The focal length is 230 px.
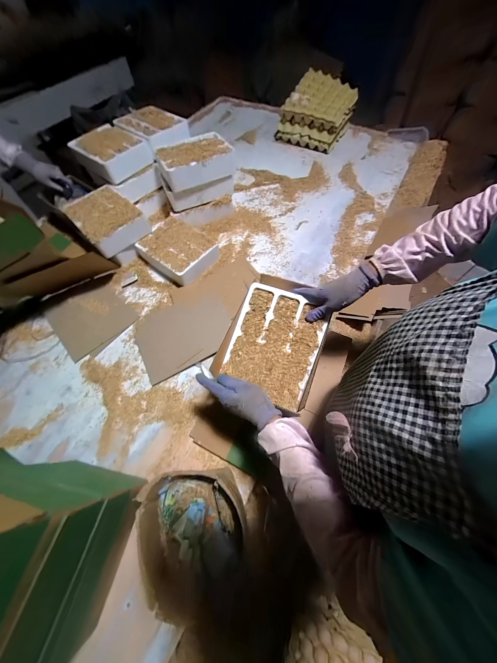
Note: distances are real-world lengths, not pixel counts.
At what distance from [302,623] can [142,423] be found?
82.6 cm

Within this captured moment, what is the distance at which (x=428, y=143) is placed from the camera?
3.505ft

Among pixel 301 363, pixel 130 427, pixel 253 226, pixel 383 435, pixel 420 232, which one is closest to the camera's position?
pixel 383 435

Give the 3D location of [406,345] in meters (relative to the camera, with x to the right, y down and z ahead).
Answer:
(0.174, 0.015, 0.250)

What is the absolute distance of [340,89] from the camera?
3.376ft

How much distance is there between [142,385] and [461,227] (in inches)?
28.81

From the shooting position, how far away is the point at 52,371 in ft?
2.118

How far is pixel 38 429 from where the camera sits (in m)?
0.577

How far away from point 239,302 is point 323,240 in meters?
0.420

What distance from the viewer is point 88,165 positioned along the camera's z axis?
2.604 ft

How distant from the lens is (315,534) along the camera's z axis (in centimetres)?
27.8

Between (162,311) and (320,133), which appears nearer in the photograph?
(162,311)

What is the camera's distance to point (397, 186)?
1000mm

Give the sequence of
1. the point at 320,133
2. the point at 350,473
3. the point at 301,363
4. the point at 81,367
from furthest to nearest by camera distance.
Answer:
the point at 320,133 > the point at 81,367 > the point at 301,363 > the point at 350,473

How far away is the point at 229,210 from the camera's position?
0.867 m

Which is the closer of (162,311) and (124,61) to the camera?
(162,311)

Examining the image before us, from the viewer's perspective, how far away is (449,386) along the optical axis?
0.191 m

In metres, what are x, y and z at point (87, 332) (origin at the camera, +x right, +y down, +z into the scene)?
(-0.490, 0.002, 0.687)

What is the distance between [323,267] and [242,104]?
1.261 metres

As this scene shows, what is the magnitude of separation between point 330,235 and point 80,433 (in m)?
1.004

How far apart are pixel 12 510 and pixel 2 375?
0.569 m

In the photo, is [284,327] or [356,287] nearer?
[356,287]

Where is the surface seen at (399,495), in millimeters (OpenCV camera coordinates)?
(134, 145, 200)
